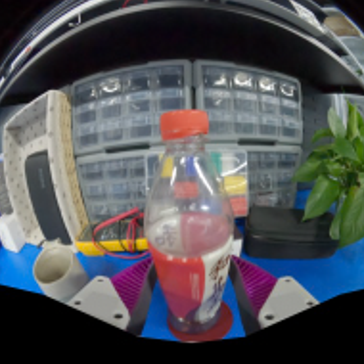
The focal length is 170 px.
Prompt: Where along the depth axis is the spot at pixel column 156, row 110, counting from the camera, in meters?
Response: About 0.317 meters.

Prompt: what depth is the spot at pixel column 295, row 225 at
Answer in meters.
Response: About 0.236 meters.

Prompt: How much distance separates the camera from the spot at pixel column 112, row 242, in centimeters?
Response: About 28.7 centimeters.

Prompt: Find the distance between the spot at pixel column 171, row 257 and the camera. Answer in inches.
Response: About 3.6 inches.

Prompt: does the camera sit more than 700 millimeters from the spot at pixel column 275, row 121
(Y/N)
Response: N.

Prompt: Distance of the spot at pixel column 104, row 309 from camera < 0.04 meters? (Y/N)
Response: N.

